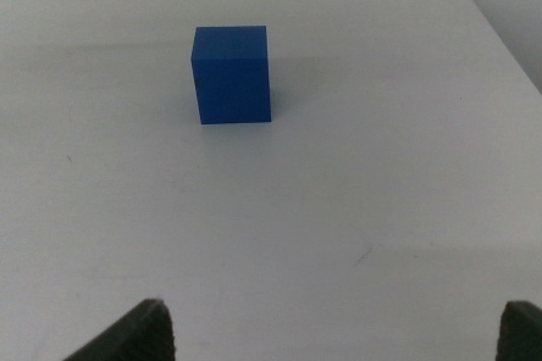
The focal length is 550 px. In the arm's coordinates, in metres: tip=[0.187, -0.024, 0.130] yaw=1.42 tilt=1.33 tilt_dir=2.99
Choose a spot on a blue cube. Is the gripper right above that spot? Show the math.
Blue cube: at (233, 75)
Going straight down, the gripper lands: below the picture
Gap right in the picture ~ -0.056 m
Gap up in the picture ~ 0.272 m
Picture right, in the arm's axes = (cos(yaw), sin(yaw)) = (cos(1.42), sin(1.42)) = (0.150, 0.989)
Picture up, in the arm's axes = (-sin(yaw), cos(yaw)) = (-0.989, 0.150)
Move = gap right * picture right + gap up * picture up = -0.056 * (0.150, 0.989) + 0.272 * (-0.989, 0.150) = (-0.277, -0.015) m
Goal = tip + move = (0.187, -0.024) + (-0.277, -0.015) = (-0.090, -0.039) m
Length of the move = sqrt((-0.277)**2 + (-0.015)**2) = 0.277 m
Lined up (within 0.02 m)? 0.277 >= 0.02, so no
